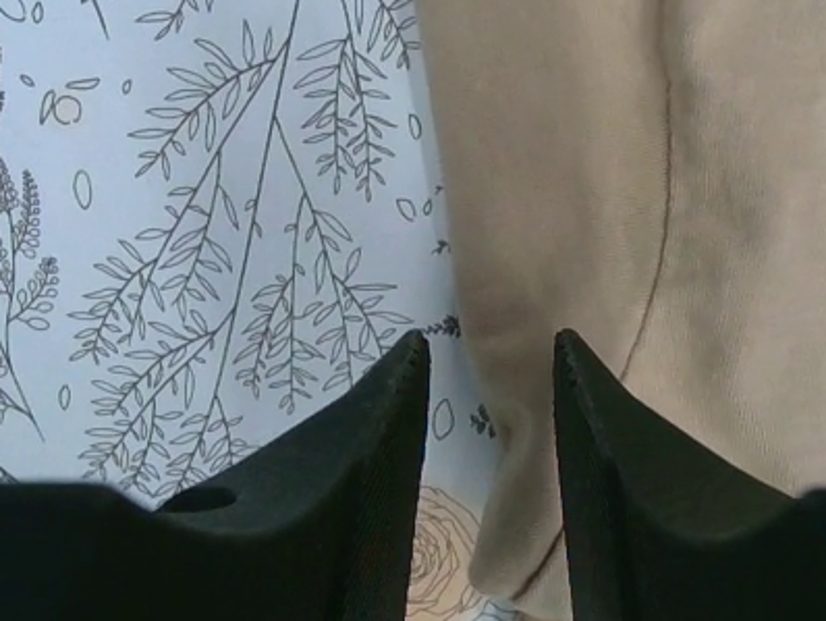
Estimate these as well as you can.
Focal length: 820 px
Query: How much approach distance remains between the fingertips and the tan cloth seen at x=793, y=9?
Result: Measured along the approach axis, the fingertips are short of the tan cloth seen at x=793, y=9 by 1.8 in.
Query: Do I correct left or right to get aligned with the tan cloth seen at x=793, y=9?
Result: From the hand's current position, the tan cloth seen at x=793, y=9 is to the right.
